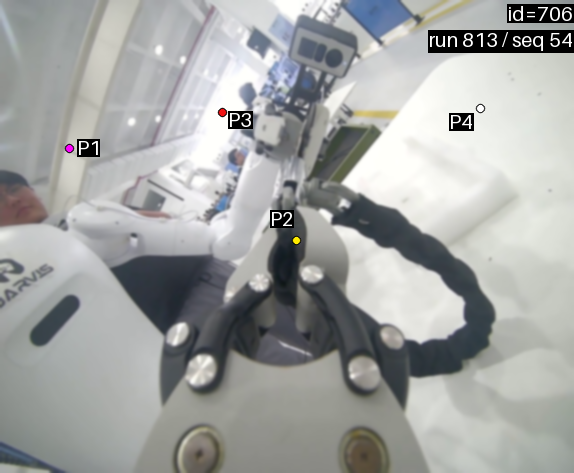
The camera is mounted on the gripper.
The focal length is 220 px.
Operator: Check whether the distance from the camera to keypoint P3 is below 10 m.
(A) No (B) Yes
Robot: B
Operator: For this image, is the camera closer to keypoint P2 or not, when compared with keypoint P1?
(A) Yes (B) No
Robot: A
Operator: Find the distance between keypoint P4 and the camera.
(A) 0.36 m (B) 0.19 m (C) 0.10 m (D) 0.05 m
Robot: A
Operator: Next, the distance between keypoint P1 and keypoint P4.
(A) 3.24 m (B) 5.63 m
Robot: B
